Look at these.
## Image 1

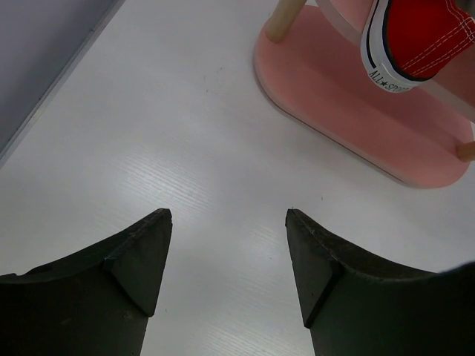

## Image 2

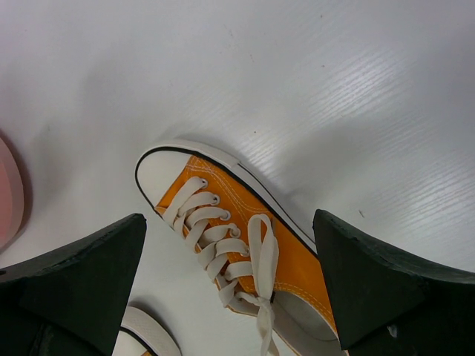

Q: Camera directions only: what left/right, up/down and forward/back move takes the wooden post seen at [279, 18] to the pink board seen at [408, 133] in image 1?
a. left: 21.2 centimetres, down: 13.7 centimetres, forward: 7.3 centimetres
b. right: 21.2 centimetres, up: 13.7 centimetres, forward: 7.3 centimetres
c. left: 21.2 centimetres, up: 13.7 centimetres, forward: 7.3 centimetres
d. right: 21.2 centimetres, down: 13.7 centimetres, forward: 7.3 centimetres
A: d
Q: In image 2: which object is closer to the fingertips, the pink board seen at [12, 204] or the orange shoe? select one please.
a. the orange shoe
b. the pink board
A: a
